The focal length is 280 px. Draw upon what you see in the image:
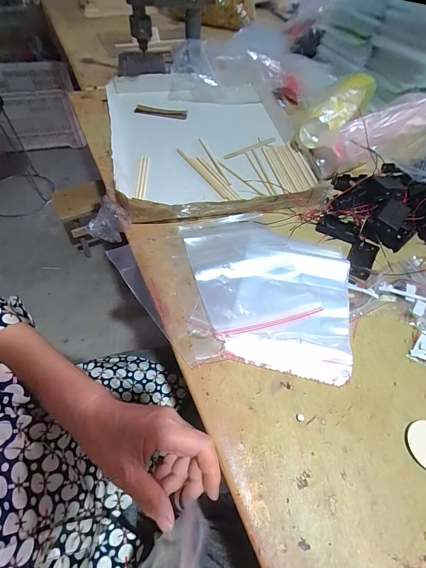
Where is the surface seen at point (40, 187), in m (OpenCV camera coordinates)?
(-0.841, -0.464, 1.374)

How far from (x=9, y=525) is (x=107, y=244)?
3.976 ft

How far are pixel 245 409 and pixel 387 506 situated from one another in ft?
0.454

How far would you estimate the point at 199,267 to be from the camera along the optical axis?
354 mm

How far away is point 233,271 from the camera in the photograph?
0.349 m

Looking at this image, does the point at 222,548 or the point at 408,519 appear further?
the point at 222,548

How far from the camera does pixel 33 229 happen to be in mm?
1315

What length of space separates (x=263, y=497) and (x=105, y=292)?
45.39 inches

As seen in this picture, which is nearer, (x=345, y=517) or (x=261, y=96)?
(x=345, y=517)

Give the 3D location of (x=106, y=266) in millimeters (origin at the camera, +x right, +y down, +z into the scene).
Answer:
(-484, -76, 1264)

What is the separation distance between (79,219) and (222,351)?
1.041 metres

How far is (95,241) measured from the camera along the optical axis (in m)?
1.308

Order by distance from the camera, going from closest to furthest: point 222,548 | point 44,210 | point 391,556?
point 391,556
point 222,548
point 44,210

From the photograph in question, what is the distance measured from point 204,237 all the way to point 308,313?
17.2 cm

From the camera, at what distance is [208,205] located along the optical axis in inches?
15.46

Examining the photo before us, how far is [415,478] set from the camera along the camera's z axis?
0.232 metres

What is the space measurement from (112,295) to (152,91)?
2.778 ft

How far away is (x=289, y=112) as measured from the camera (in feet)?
2.117

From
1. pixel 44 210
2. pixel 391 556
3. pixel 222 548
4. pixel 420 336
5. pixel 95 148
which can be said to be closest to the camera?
pixel 391 556

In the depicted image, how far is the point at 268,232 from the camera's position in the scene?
0.403 meters

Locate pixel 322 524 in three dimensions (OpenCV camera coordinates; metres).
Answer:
(0.089, 0.197, 0.215)

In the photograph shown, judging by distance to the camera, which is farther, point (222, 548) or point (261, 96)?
point (261, 96)

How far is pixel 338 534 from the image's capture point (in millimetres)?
211
